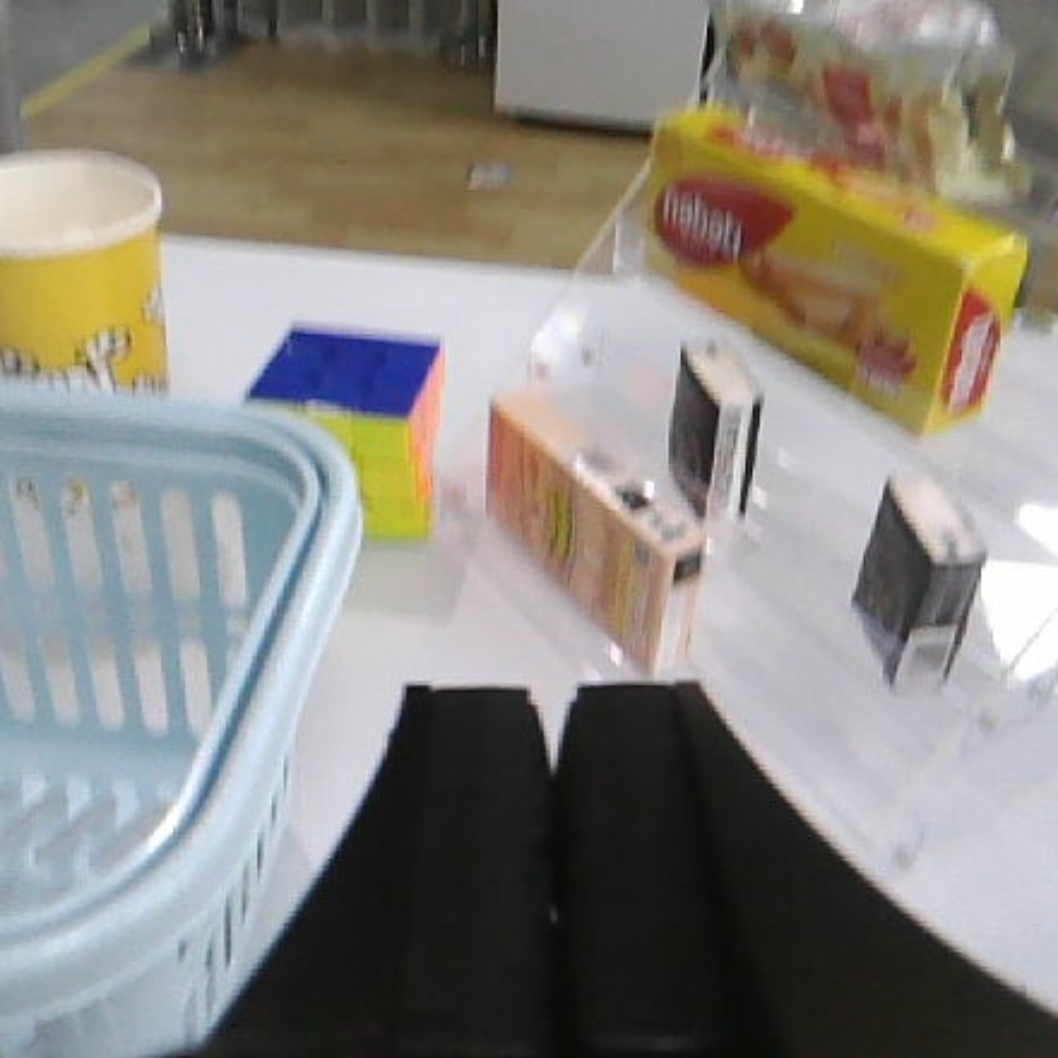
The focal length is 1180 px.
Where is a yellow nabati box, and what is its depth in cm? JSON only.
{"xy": [883, 287], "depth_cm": 49.2}
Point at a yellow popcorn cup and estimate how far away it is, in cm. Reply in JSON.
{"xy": [22, 318], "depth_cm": 57.9}
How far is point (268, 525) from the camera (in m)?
0.43
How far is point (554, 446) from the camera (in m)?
0.59
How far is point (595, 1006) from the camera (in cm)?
7.8
